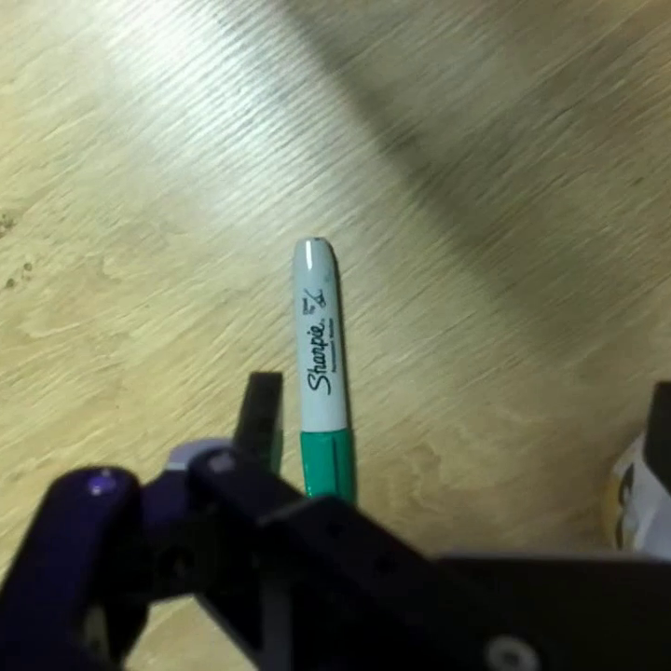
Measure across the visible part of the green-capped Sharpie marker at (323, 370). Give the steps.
Physical span ≈ 2.3 cm
Endpoints: (297, 372), (346, 369)
Span in pixels = √((346 − 297)² + (372 − 369)²) = 49 px
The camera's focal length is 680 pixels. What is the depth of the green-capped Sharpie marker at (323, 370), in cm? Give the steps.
Depth = focal length × physical span / span in pixels = 680 × 2.3 / 49 = 31.9 cm
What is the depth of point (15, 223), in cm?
32.9
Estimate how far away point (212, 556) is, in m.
0.116
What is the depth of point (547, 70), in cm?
30.4
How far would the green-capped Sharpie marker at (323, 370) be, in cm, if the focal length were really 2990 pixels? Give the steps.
Depth = focal length × physical span / span in pixels = 2990 × 2.3 / 49 = 140.3 cm
